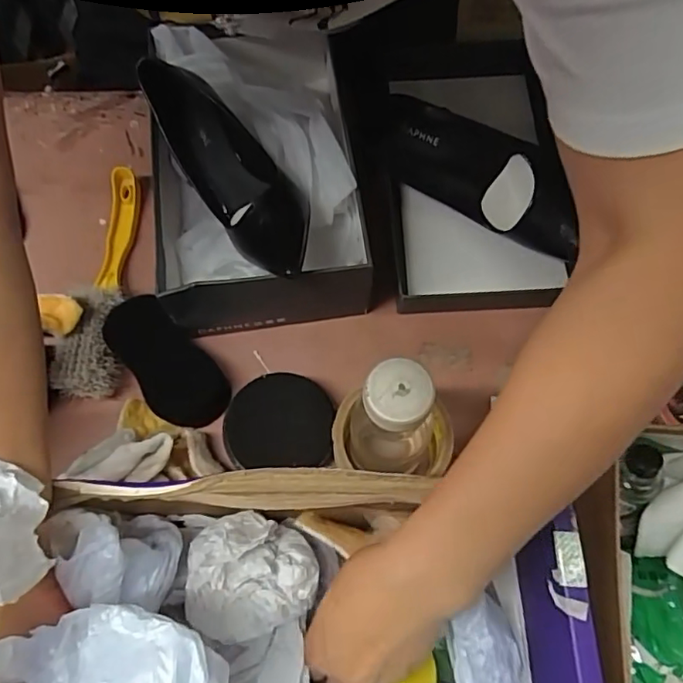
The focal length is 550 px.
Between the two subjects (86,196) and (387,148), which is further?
(86,196)

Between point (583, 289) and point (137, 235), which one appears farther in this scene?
point (137, 235)

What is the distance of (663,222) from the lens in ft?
0.79

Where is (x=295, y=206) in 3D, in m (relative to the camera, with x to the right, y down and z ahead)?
(-0.036, -0.107, 0.438)

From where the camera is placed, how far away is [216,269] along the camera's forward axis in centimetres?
49.9

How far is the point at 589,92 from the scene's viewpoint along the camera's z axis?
226 mm

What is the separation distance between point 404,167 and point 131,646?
1.448 ft

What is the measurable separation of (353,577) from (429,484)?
0.07m

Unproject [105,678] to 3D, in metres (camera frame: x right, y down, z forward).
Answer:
(-0.102, 0.146, 0.240)

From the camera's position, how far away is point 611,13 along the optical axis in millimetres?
210

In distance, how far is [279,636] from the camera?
0.35 metres

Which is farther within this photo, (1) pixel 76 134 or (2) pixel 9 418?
(1) pixel 76 134

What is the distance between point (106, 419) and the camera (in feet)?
1.64

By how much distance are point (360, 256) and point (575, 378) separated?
0.29 meters

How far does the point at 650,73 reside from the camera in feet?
0.71

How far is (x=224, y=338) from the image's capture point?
508 mm

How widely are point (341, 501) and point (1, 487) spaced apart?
0.593 feet

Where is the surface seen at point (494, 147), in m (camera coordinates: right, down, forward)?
(0.142, -0.181, 0.516)

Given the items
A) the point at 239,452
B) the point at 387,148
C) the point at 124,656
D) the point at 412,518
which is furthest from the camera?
the point at 387,148

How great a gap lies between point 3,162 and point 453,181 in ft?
1.23

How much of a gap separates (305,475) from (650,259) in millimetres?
216

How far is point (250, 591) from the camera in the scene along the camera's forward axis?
33.5 cm

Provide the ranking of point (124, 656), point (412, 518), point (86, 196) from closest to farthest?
point (124, 656) → point (412, 518) → point (86, 196)
